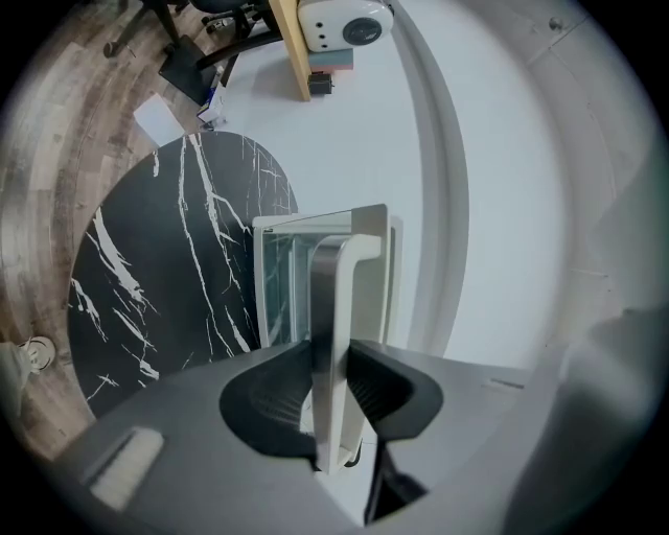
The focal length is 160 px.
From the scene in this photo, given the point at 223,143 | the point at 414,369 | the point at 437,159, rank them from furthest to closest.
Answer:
the point at 437,159 → the point at 223,143 → the point at 414,369

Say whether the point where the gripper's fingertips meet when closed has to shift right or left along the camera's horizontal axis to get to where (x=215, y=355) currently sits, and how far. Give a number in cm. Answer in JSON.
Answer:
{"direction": "left", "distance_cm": 16.8}

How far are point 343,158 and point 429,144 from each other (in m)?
0.49

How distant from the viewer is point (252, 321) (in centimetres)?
27.8

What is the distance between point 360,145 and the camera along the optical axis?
2.194 ft

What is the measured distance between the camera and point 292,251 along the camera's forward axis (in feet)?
0.87

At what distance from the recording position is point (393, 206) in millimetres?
717

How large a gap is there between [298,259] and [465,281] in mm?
775

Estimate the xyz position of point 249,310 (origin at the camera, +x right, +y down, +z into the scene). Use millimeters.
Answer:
(-153, 87, 271)

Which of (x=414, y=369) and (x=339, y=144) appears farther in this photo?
(x=339, y=144)

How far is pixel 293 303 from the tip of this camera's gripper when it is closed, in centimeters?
18.1

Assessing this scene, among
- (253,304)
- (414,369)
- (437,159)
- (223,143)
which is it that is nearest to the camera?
(414,369)

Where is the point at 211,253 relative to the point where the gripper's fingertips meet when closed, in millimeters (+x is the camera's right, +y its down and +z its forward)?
(-167, -69, 72)

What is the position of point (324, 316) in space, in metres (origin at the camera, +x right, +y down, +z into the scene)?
(-0.004, 0.030, 0.089)

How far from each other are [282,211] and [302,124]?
0.62 meters

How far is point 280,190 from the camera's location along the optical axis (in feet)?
1.36

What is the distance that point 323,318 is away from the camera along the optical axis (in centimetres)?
9.0

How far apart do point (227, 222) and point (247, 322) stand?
179mm

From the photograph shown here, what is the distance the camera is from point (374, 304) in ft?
0.38

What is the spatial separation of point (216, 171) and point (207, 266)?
0.13m

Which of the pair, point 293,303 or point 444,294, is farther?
point 444,294

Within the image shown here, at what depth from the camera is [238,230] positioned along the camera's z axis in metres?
0.24

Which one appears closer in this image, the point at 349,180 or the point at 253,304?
the point at 253,304

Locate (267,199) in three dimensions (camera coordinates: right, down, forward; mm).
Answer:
(-147, -153, 336)

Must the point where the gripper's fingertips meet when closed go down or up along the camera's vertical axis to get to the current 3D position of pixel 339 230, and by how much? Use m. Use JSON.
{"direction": "up", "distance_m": 0.107}

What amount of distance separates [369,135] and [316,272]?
2.940 ft

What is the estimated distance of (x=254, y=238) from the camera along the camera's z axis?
24.7 cm
